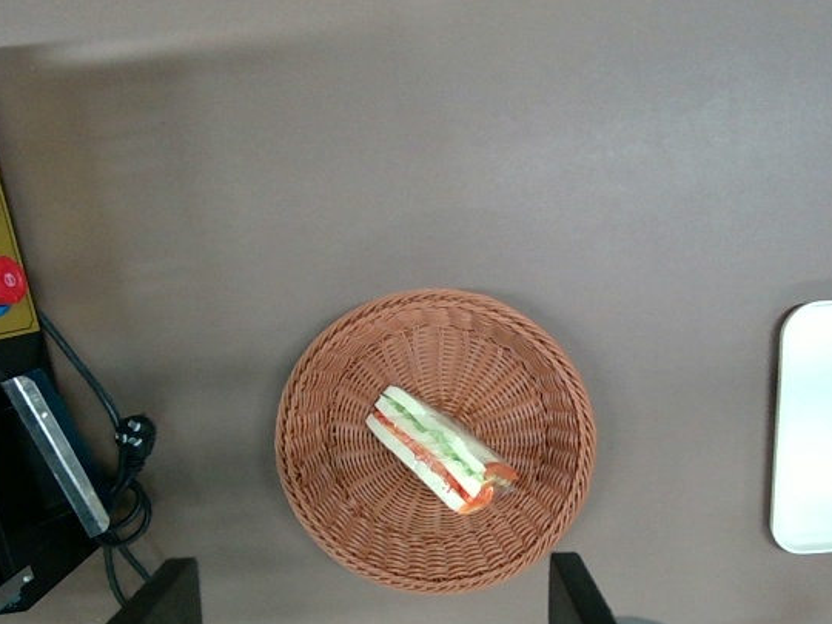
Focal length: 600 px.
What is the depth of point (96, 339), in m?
0.582
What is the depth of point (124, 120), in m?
0.540
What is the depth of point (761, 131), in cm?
54.3
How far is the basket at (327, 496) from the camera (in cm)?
54.9
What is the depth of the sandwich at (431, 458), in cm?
51.4
